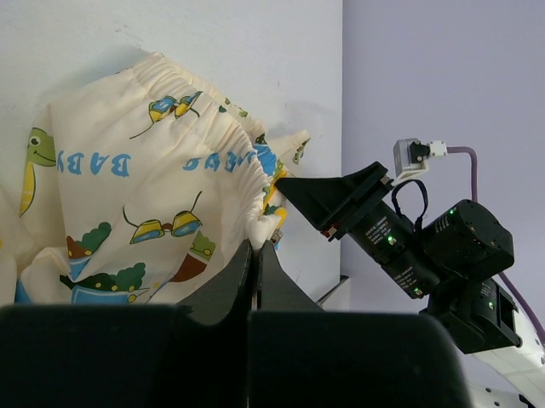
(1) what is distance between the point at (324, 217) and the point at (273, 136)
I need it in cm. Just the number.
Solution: 18.5
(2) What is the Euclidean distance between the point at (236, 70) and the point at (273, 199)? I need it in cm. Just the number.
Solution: 16.9
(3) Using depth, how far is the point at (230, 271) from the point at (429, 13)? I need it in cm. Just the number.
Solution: 76.5
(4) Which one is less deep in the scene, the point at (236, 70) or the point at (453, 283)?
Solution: point at (453, 283)
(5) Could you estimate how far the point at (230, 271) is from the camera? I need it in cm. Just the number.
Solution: 10.3
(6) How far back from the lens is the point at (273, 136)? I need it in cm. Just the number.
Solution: 49.9
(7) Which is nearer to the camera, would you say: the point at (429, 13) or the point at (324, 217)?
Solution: point at (324, 217)
